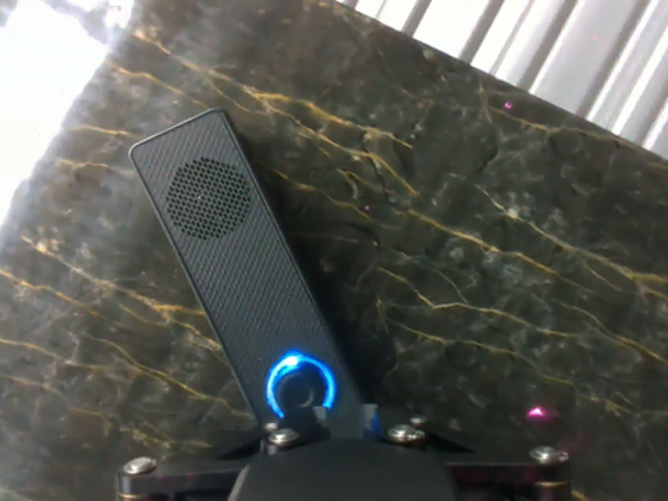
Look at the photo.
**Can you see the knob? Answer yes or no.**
Yes

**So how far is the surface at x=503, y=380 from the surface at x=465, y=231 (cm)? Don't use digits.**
Ten centimetres

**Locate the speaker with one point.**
x=233, y=265

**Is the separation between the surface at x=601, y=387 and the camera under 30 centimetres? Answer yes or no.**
No

